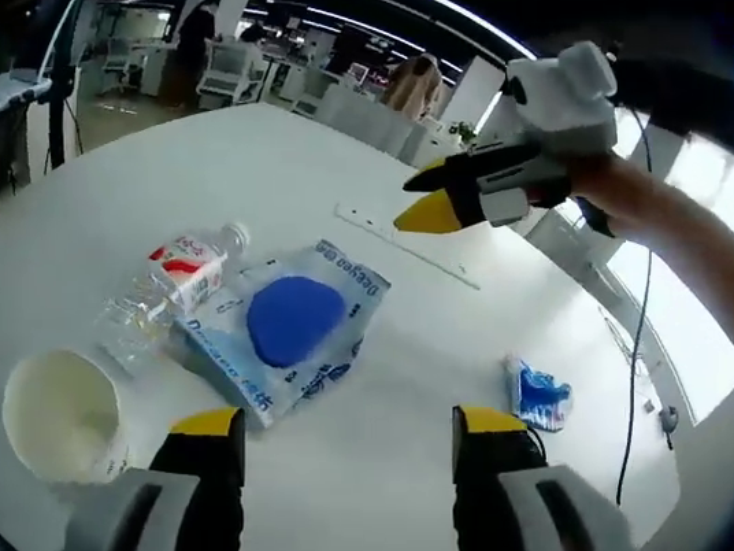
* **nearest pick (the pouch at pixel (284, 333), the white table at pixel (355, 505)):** The white table
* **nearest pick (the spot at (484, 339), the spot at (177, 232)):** The spot at (177, 232)
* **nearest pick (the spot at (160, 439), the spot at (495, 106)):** The spot at (160, 439)
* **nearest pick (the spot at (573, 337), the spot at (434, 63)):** The spot at (573, 337)
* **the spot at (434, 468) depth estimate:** 21.1 cm
